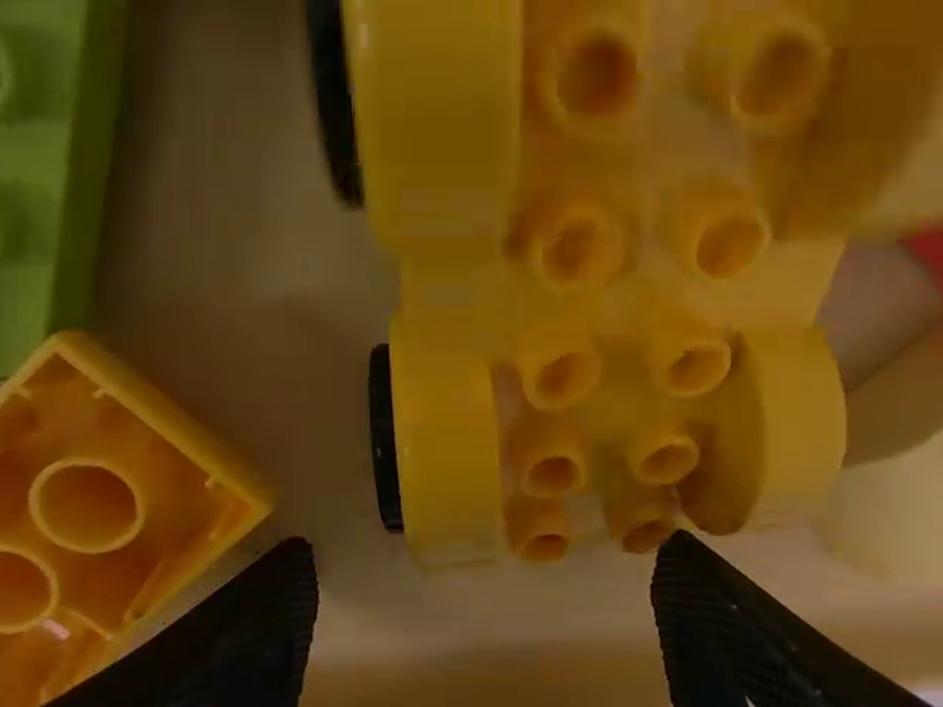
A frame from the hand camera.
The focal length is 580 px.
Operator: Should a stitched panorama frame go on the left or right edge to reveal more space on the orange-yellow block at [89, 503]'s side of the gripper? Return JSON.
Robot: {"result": "left"}
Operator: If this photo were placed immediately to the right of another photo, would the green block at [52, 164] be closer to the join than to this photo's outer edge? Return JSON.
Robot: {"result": "yes"}
